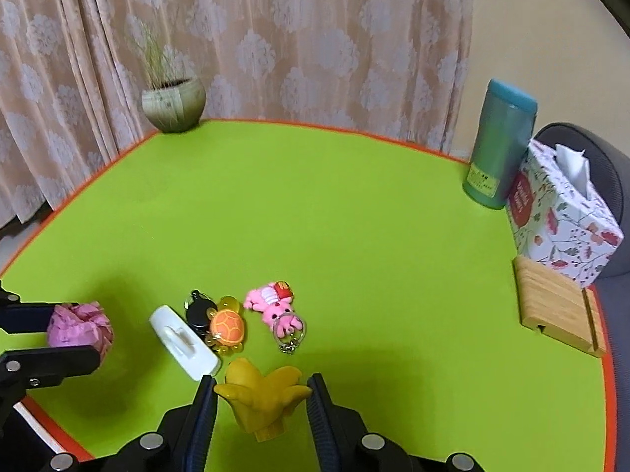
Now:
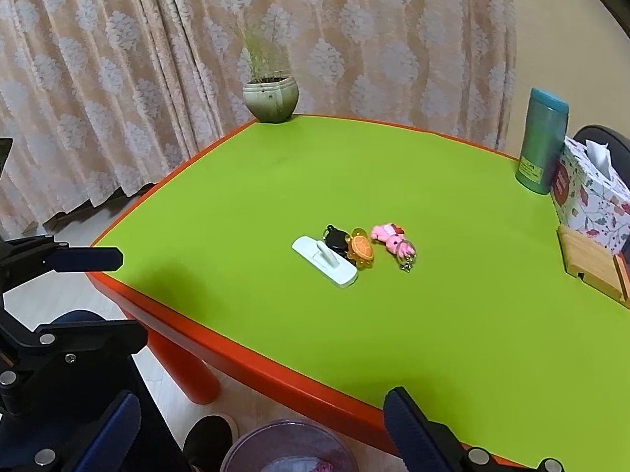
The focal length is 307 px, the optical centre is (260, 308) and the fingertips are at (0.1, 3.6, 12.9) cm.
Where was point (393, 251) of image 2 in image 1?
[271, 327]
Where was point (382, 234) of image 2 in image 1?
[259, 302]
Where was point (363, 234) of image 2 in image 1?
[232, 305]
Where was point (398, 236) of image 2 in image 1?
[280, 304]
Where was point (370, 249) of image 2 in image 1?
[238, 329]
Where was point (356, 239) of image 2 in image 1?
[219, 317]
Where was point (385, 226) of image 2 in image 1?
[264, 290]
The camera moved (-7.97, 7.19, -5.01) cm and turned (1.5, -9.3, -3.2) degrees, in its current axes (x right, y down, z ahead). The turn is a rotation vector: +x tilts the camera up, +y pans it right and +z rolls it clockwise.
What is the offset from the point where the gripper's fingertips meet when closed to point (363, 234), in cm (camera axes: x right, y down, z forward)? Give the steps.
In image 1: (232, 305)
Lens distortion: too large to triangulate
Estimated depth ~ 26.9 cm
Right of the camera ~ 9.7 cm
Down from the camera ~ -7.0 cm
Offset = (right, down, depth) - fingertips = (9.7, -7.0, 26.9) - (0.1, 3.6, 12.9) = (9.6, -10.6, 14.0) cm
Between the fingers? no
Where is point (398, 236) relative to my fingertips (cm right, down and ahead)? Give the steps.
In image 1: (280, 304)
Lens distortion: too large to triangulate
Estimated depth ~ 25.8 cm
Right of the camera ~ 12.8 cm
Down from the camera ~ -6.7 cm
Offset = (right, down, depth) - fingertips = (12.8, -6.7, 25.8) - (0.1, 3.6, 12.9) = (12.7, -10.3, 12.9) cm
Between the fingers? no
